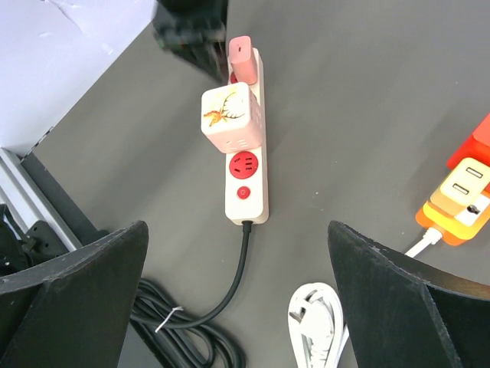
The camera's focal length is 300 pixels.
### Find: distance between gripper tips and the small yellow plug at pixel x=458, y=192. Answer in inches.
8.1

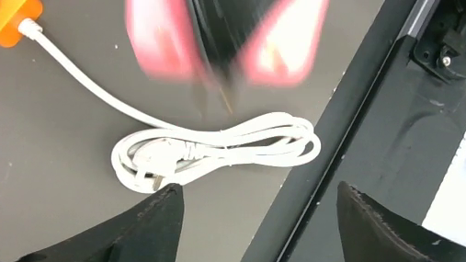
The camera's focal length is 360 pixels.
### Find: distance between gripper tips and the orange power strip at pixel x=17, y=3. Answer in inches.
9.7

